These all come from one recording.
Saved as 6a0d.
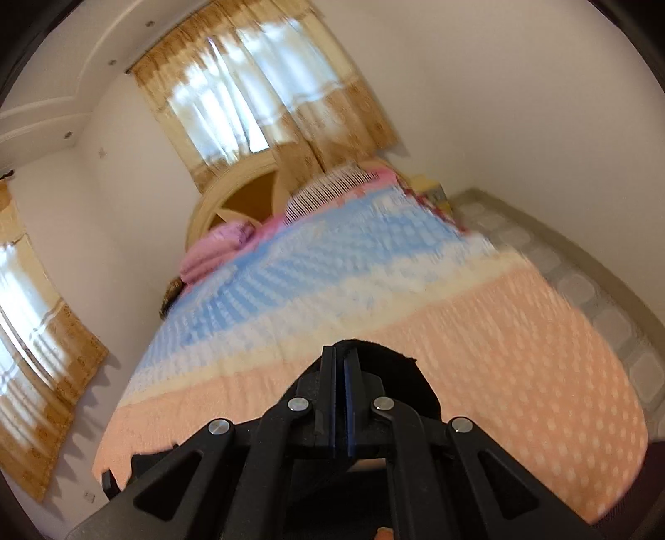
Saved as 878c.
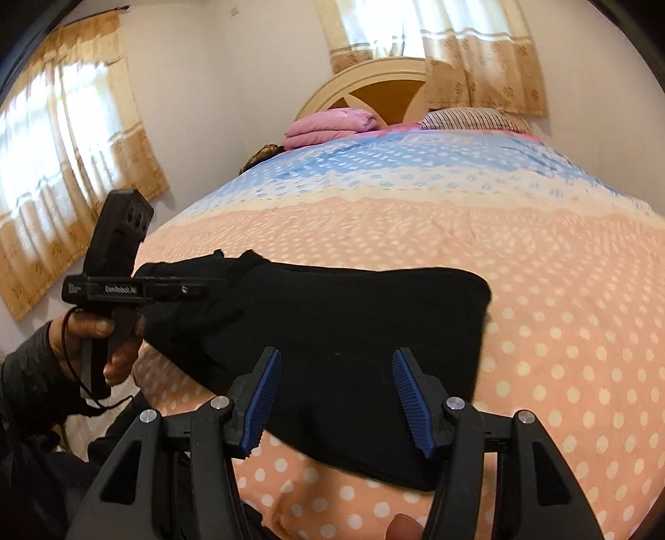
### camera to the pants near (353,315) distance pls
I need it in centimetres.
18.7

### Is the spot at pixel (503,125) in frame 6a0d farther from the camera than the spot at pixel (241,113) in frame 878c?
no

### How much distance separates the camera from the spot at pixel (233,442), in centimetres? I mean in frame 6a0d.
6.1

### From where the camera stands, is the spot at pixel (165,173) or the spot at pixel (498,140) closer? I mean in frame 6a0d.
spot at pixel (498,140)

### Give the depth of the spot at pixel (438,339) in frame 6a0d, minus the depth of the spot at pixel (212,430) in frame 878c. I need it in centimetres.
29.3

